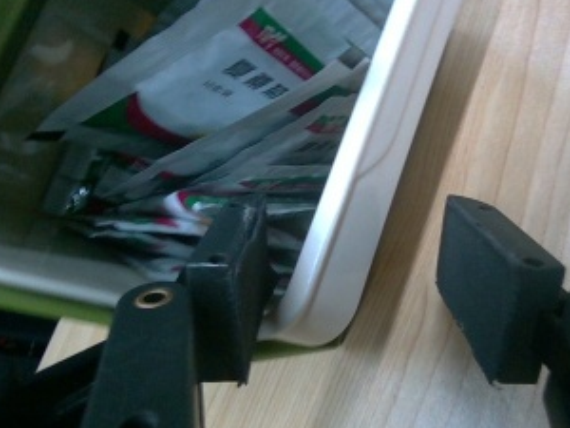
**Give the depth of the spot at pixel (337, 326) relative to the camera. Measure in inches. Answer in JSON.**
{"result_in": 4.3}

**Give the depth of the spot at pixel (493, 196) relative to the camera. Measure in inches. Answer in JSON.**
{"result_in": 5.1}

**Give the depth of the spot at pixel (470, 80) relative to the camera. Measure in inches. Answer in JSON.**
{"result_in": 6.0}

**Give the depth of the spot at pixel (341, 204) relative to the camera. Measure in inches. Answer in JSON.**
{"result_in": 4.0}

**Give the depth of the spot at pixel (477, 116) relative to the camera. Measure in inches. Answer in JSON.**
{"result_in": 5.7}

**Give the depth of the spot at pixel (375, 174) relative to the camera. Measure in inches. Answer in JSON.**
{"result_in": 4.3}

